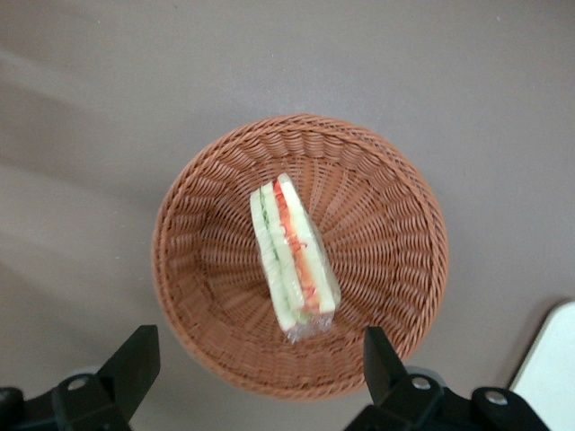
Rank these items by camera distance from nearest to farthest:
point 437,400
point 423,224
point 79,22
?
point 437,400 → point 423,224 → point 79,22

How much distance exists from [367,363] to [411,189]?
22.1 cm

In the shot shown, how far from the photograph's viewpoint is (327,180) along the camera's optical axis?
371 millimetres

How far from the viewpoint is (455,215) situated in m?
0.388

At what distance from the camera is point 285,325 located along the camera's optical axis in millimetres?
274

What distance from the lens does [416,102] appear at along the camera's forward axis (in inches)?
14.53

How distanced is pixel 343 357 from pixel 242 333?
0.117 m

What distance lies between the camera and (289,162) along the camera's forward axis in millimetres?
370

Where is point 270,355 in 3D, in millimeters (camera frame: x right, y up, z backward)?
(-22, -153, -393)

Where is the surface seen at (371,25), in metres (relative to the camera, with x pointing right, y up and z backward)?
(0.084, 0.201, -0.358)

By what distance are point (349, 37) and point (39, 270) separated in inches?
17.24

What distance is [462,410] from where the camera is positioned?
0.098 m

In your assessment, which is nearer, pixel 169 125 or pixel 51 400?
pixel 51 400

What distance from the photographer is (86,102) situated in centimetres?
37.6

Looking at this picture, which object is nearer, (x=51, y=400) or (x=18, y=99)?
(x=51, y=400)

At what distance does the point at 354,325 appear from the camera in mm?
394

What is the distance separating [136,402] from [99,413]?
1.77 inches

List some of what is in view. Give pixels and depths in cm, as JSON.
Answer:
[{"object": "tray", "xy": [554, 377], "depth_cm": 41.5}, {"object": "sandwich", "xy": [292, 256], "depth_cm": 29.2}, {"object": "basket", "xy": [386, 189], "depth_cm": 35.6}]
